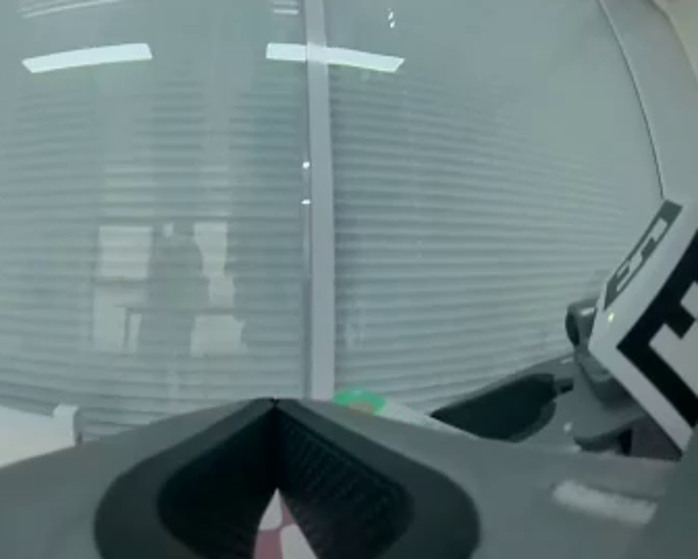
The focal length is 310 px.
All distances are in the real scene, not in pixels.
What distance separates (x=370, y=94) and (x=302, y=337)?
388 millimetres

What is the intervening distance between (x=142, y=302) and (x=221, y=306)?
4.24 inches

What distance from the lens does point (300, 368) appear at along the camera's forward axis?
42.0cm

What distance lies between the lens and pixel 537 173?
1.859 ft

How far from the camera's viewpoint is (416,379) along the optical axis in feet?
1.57

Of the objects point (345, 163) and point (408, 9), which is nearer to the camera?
point (345, 163)

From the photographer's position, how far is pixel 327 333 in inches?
16.61

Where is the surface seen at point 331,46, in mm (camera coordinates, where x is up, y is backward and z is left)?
(379, -436, 12)

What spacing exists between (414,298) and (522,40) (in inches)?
25.32

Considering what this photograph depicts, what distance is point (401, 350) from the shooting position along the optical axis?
0.47 metres

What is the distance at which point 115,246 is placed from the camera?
339 millimetres

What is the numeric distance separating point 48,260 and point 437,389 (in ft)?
1.99

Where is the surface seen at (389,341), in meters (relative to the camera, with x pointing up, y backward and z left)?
(-0.090, -0.464, -0.059)

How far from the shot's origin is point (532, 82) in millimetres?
579

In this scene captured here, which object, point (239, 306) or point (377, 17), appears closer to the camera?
point (239, 306)

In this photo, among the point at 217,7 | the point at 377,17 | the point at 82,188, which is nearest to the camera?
the point at 82,188

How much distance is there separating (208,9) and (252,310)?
1.627 ft

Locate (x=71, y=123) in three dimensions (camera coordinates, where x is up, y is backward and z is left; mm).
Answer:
(227, -307, 397)

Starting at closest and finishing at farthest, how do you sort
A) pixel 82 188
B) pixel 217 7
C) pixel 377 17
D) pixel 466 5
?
pixel 82 188 → pixel 217 7 → pixel 377 17 → pixel 466 5

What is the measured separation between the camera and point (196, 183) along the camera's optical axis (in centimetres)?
37.3

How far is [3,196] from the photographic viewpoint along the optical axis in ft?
0.90

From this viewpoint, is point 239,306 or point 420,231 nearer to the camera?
point 239,306

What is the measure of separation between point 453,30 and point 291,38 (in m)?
0.34
